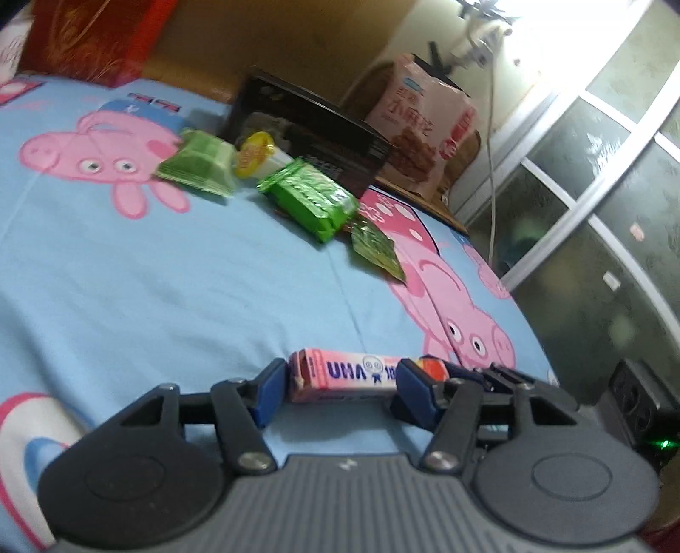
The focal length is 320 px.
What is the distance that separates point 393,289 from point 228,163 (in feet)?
0.60

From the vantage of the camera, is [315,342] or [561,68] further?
[561,68]

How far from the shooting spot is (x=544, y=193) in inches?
24.89

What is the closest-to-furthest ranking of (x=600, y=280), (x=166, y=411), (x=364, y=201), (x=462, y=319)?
(x=166, y=411)
(x=462, y=319)
(x=364, y=201)
(x=600, y=280)

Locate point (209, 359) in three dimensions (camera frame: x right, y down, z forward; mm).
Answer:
(-67, 32, 140)

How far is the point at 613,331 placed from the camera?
0.45 metres

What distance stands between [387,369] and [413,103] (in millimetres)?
508

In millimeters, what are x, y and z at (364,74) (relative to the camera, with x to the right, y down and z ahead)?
(29, -404, 485)

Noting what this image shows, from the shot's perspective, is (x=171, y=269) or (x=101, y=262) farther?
(x=171, y=269)

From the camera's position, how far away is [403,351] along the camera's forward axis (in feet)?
0.78

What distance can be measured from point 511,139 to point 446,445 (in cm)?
84.5

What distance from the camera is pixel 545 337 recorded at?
56.6cm

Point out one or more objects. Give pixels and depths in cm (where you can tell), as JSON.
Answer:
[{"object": "jelly cup", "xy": [255, 153], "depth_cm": 25.3}, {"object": "long pink candy box", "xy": [344, 374], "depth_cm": 14.7}, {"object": "blue cartoon-pig sheet", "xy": [170, 289], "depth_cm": 14.9}, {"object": "glass door", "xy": [595, 212]}]

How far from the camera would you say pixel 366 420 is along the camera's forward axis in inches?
6.79

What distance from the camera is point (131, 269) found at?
0.14 meters

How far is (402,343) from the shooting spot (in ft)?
0.80

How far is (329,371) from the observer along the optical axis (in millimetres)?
143

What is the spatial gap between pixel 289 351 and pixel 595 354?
1.984ft
